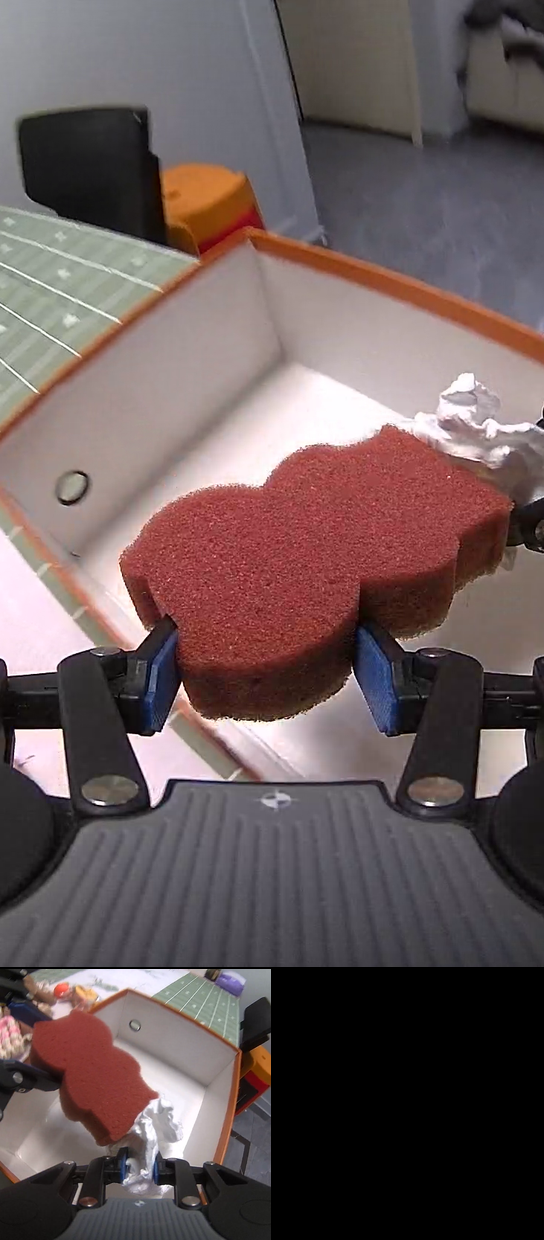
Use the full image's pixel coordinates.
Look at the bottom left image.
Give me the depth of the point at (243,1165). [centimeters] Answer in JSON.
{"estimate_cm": 108}
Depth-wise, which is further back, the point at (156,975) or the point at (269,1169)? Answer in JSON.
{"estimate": "point at (269,1169)"}
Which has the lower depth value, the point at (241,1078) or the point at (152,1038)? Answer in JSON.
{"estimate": "point at (152,1038)"}
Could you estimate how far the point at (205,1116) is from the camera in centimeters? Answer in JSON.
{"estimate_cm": 26}
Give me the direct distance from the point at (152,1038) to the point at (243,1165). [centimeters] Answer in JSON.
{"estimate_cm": 124}
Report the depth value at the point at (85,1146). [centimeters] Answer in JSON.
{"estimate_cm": 24}
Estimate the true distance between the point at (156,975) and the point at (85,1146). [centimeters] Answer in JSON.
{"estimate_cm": 68}
